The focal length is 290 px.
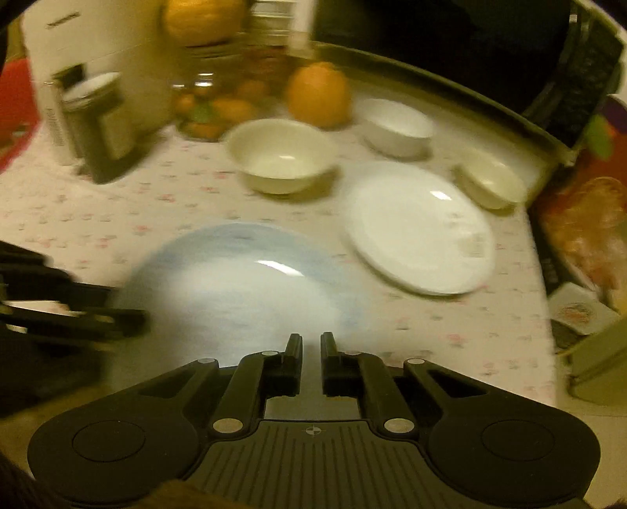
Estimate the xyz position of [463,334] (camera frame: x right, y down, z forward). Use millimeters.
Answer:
(131, 55, 232)

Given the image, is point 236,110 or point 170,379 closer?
point 170,379

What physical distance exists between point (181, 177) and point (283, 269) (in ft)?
0.560

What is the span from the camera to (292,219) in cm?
27.5

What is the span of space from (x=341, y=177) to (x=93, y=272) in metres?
0.278

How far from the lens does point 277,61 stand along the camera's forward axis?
345mm

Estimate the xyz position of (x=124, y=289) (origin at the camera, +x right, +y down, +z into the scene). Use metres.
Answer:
(-0.129, 0.012, 0.169)

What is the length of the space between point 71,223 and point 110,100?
0.137 metres

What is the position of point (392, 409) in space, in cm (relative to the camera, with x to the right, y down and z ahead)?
(1.8, 3.3, 6.3)

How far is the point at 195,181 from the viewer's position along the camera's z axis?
0.283 m

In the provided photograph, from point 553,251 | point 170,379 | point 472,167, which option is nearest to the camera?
point 170,379

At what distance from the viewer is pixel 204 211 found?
0.263 m

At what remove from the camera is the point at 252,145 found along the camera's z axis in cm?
29.8

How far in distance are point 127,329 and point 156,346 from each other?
3.5 centimetres

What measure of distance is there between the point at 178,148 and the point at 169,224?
0.131m

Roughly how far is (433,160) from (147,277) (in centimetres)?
39.5

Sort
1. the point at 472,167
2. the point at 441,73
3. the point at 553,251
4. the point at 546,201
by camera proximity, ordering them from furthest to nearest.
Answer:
the point at 546,201, the point at 553,251, the point at 472,167, the point at 441,73

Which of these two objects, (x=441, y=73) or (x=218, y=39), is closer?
(x=218, y=39)

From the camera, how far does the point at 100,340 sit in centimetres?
11.6

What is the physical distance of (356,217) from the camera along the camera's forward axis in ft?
0.932

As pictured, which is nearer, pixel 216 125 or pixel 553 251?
pixel 216 125

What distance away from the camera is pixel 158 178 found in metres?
0.280

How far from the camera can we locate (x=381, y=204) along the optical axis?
1.001 feet
